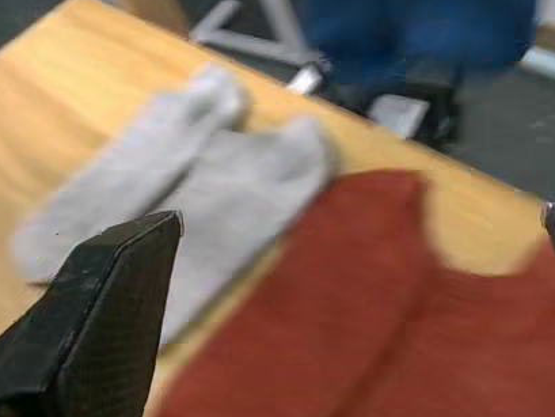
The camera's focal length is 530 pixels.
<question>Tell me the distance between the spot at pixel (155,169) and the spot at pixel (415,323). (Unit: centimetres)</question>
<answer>20 centimetres</answer>
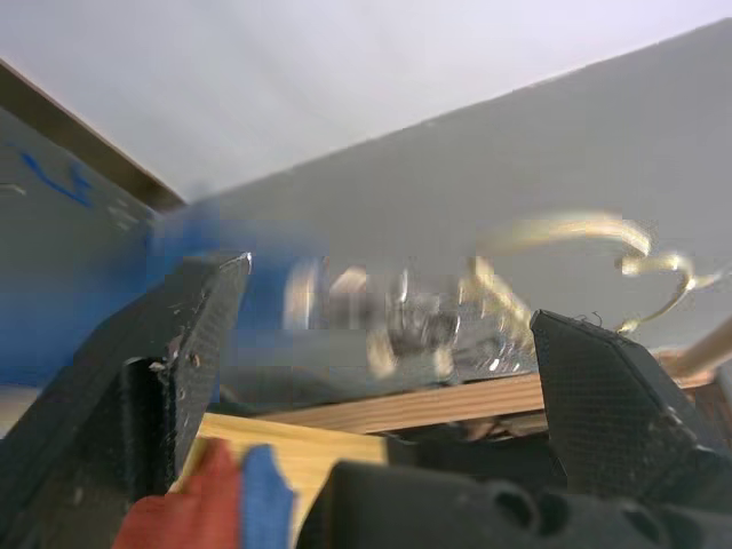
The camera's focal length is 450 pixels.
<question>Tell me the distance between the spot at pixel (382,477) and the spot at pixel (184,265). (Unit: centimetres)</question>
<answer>6 centimetres</answer>
